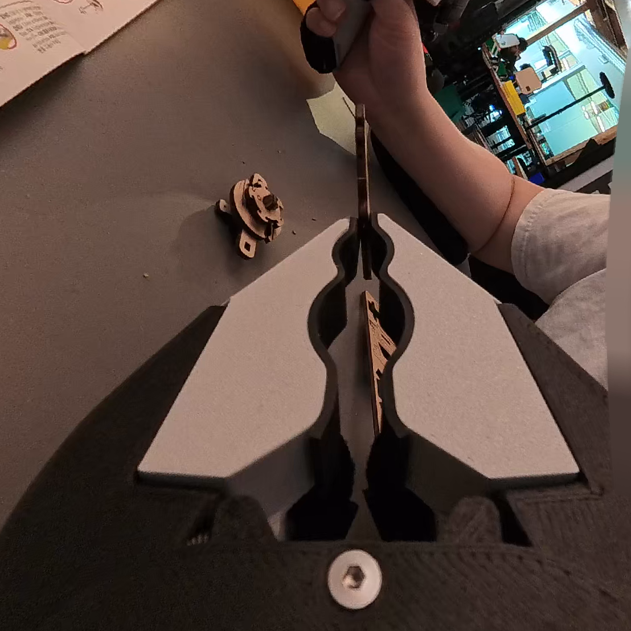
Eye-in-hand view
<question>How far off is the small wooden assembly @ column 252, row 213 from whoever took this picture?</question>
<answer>209 mm</answer>
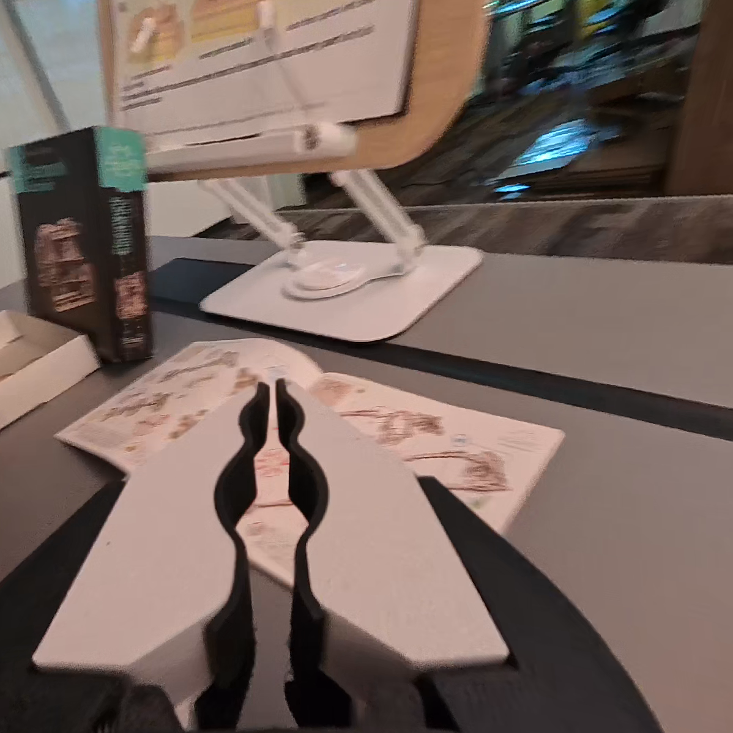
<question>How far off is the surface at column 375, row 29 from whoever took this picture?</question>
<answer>274 mm</answer>
